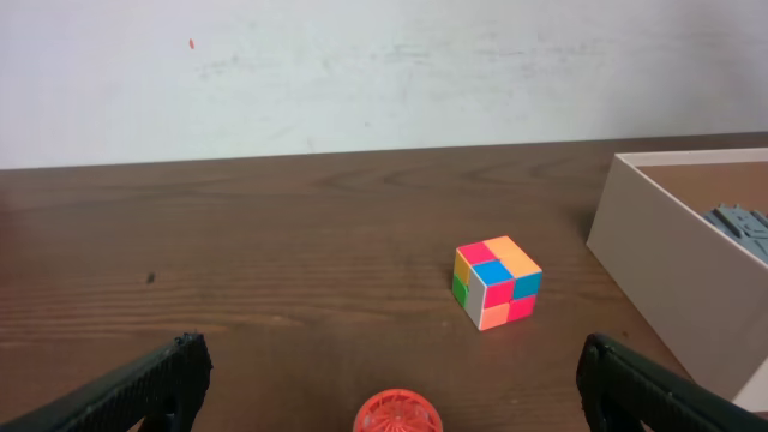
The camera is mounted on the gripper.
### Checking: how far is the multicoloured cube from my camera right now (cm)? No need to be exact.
29 centimeters

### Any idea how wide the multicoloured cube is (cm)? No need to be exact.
7 centimeters

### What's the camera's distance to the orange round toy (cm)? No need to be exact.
23 centimeters

